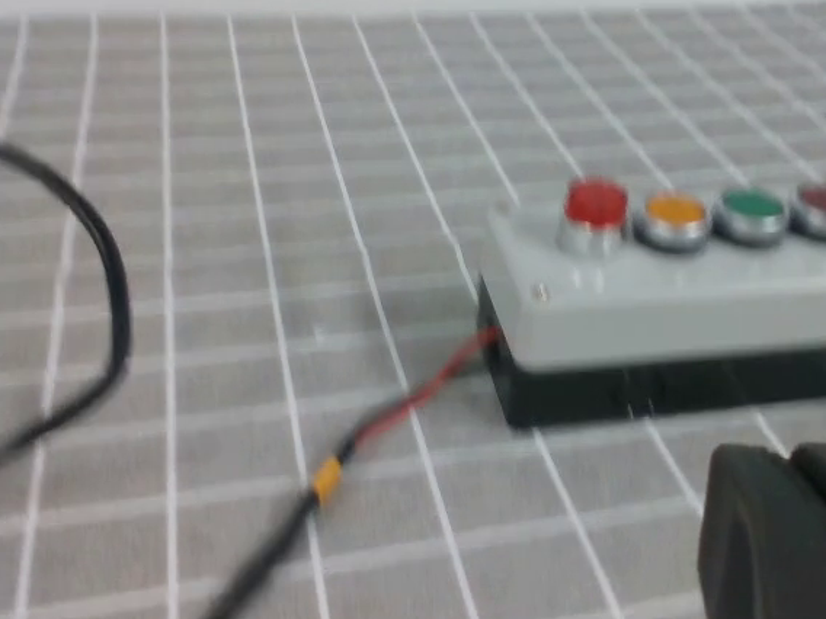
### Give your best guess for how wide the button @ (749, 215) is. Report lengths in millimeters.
approx. 28 millimeters

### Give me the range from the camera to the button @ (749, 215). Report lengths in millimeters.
approx. 352 millimeters

